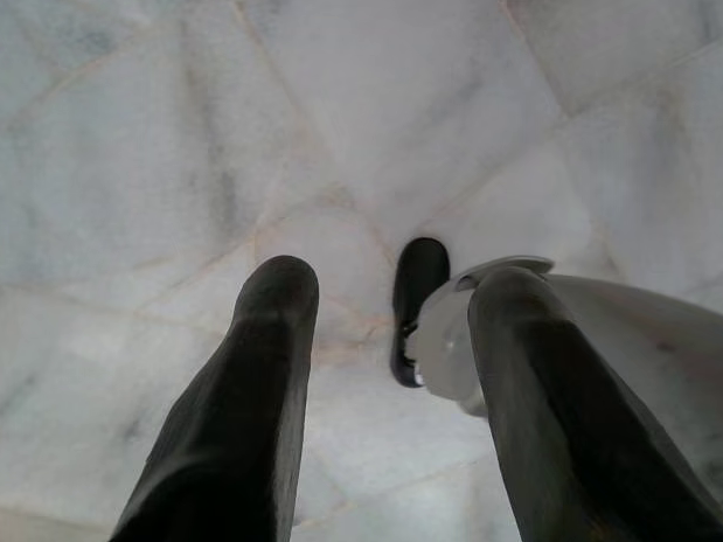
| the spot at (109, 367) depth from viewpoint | 0.645m |
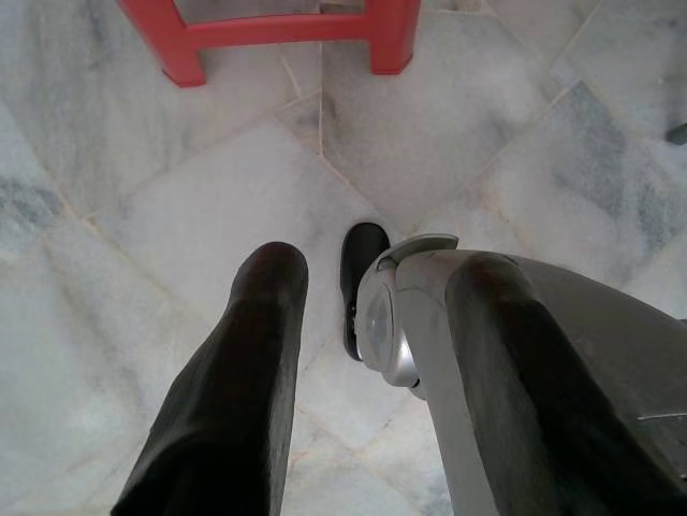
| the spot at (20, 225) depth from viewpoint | 0.612m |
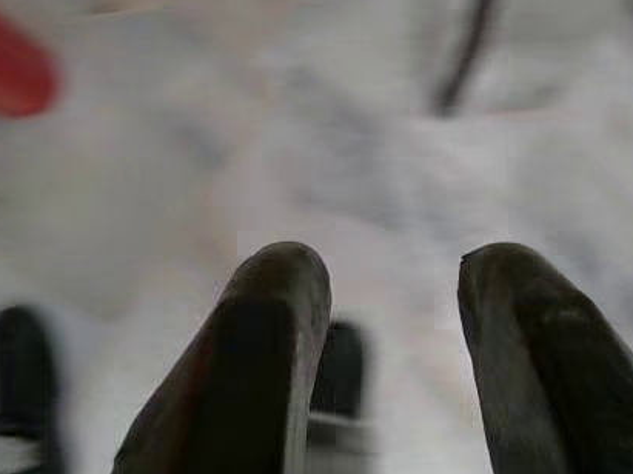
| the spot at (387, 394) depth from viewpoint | 0.629m |
